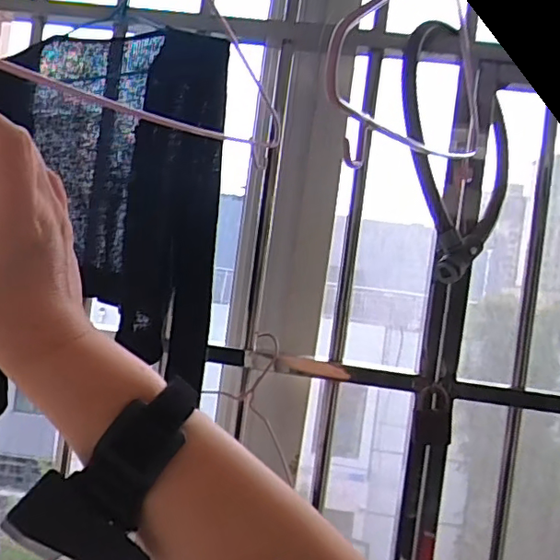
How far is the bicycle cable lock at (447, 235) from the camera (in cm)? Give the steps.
Endpoints: (421, 24), (470, 266)
Actual size ≈ 31.3 cm
Apparent size = √((470 − 421)² + (266 − 24)²) = 247 px
Focal length ≈ 570 px
Distance from the camera = focal length × actual size ÷ apparent size = 570 × 31.3 ÷ 247 = 72.2 cm
